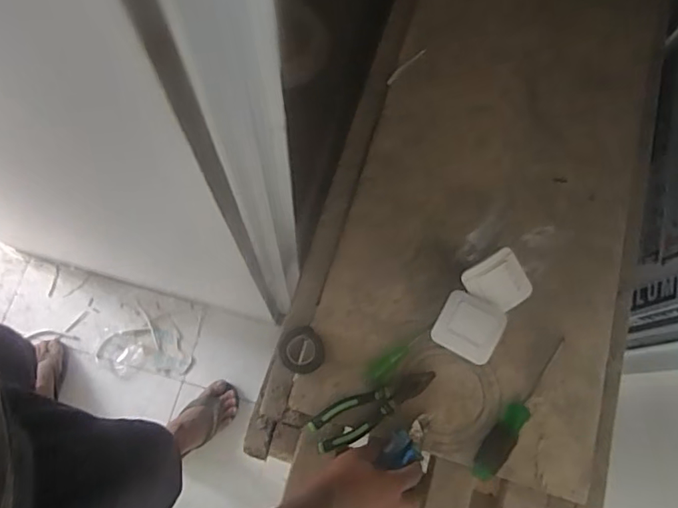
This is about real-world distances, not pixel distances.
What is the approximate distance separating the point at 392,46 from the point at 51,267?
1.017 meters

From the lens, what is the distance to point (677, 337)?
798 mm

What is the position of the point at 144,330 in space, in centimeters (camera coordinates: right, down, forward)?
(-49.3, 19.5, 130.6)

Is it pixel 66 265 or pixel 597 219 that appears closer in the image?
pixel 597 219

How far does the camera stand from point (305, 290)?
29.93 inches

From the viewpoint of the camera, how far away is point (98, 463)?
2.088 feet

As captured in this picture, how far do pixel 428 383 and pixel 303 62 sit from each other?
82.7 cm

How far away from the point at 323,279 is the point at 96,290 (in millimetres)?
822

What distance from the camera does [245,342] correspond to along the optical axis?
1.338 m

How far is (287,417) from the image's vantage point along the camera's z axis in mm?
692

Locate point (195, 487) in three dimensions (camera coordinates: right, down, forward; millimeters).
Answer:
(-324, 526, 1163)

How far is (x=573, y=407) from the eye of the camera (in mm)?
697

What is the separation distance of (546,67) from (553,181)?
198mm

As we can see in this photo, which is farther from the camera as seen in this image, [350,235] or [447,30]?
[447,30]

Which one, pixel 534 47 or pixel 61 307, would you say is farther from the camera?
pixel 61 307

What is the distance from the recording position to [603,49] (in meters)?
0.875

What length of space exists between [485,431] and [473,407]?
0.104 ft

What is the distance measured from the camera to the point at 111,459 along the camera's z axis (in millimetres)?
665

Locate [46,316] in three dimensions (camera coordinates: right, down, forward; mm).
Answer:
(-746, 159, 1302)

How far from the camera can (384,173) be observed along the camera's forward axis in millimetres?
801

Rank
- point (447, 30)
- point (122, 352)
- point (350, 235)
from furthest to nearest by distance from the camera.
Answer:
point (122, 352) > point (447, 30) > point (350, 235)

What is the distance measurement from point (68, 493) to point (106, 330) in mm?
754

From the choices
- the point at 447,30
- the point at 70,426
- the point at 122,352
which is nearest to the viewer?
the point at 70,426
